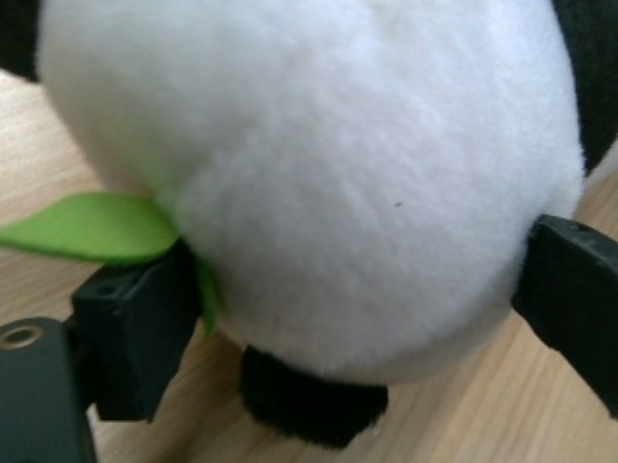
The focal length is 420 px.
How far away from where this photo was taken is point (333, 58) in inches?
2.68

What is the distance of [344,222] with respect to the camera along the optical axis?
7.1 centimetres

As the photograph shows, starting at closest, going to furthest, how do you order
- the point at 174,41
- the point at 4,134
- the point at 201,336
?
the point at 174,41 → the point at 201,336 → the point at 4,134

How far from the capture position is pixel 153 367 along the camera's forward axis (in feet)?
0.230

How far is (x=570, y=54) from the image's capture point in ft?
0.286

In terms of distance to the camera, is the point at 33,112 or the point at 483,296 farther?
the point at 33,112

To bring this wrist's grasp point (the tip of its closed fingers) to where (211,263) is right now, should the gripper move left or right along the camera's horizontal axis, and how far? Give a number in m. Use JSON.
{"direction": "left", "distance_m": 0.031}

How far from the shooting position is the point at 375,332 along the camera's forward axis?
80 mm

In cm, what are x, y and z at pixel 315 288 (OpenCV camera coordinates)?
(0.1, 1.0, 7.6)

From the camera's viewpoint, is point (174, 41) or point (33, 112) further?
point (33, 112)

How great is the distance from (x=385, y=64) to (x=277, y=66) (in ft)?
0.058

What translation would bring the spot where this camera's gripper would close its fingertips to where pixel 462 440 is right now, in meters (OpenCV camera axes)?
(0.036, 0.064, 0.020)

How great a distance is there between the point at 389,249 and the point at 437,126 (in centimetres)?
2.2

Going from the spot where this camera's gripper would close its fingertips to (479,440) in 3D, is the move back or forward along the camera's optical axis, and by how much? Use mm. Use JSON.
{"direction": "forward", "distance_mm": 21}

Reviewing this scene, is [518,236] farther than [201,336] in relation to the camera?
No

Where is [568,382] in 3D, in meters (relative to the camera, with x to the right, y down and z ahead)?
(0.100, 0.058, 0.158)

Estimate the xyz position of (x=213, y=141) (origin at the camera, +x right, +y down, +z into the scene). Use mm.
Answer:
(-17, -16, 77)

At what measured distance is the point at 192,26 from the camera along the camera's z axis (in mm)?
66

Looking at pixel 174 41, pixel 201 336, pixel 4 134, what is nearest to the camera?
pixel 174 41

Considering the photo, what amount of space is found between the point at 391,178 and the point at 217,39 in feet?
0.121

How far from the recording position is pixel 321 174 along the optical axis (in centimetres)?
6.9

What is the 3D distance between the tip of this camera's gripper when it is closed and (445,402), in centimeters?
6.9

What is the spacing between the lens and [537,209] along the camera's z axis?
87 millimetres

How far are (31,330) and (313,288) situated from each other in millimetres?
44

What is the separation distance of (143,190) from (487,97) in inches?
2.56

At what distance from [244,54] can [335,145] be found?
2.1 centimetres

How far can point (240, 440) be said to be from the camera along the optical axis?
0.370 ft
